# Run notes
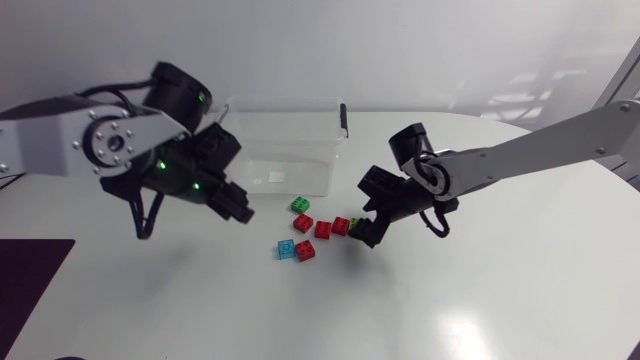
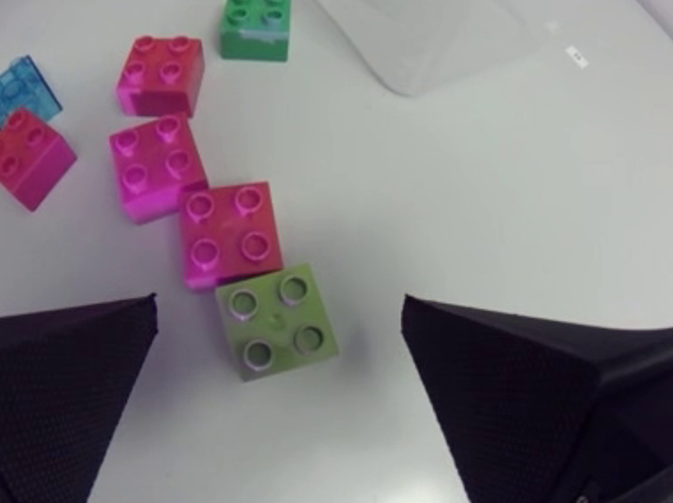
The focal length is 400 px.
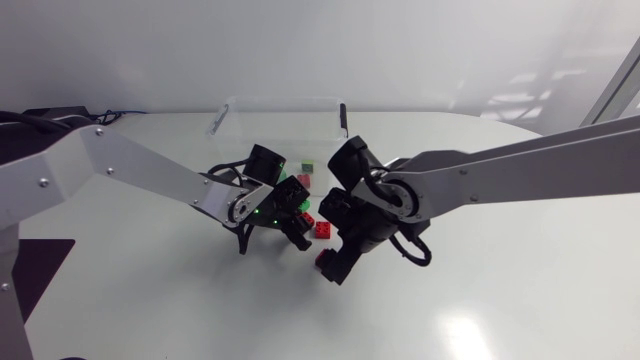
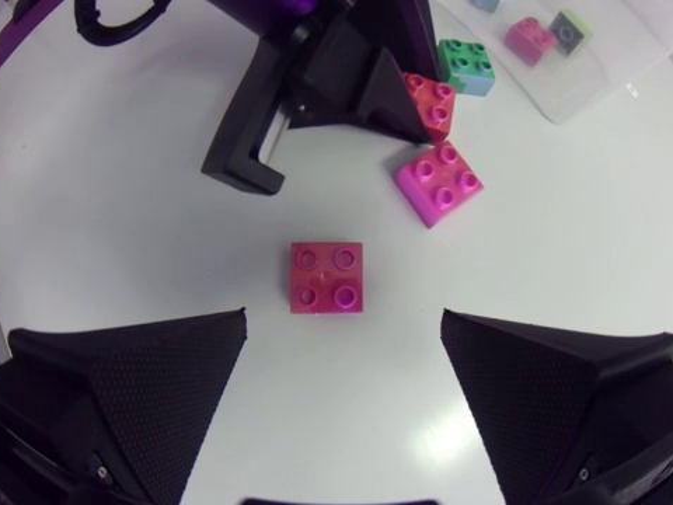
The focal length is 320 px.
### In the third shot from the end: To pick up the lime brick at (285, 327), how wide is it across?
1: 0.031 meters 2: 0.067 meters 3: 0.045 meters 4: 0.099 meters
1

